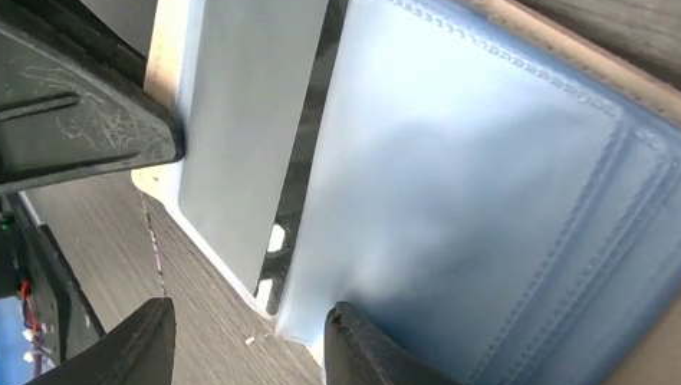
How far into the scene is point (167, 308), counting from the camera in inches? Answer in JSON. Answer: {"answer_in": 5.2}
How far does the camera sit from point (226, 33) in inches? Answer in JSON. Answer: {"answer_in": 6.1}
Point (673, 293) or point (141, 58): which one is nearer the camera? Answer in JSON. Answer: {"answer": "point (673, 293)"}
Give an estimate of the distance between point (141, 58) and point (512, 371). Give it in inches. Answer in JSON. Answer: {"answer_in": 5.8}
Find which of point (512, 371) and point (69, 290) lies farther from the camera. Answer in JSON. Answer: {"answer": "point (69, 290)"}
Depth to point (586, 52), please. Give it in inches. Answer in JSON. Answer: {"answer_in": 3.8}
